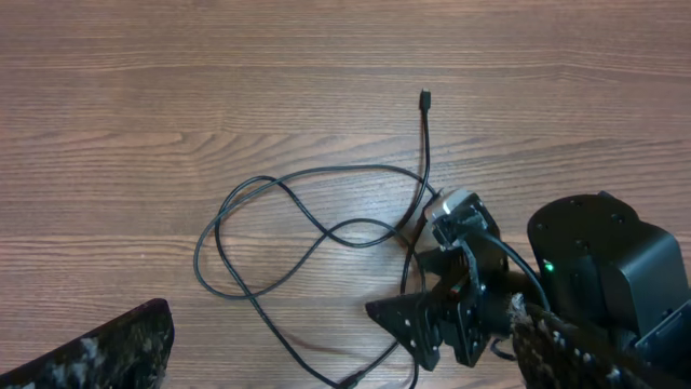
> How much more remote from the camera is point (72, 102) than point (544, 304) (meters)?
0.176
> Nearer to camera: point (501, 258), or point (306, 302)?
point (501, 258)
> Of point (635, 296) and point (497, 185), which is a longer way from the camera?
point (497, 185)
> Measure the straight-line distance from point (544, 304) to the plug located at (427, 99). (in meters)
0.280
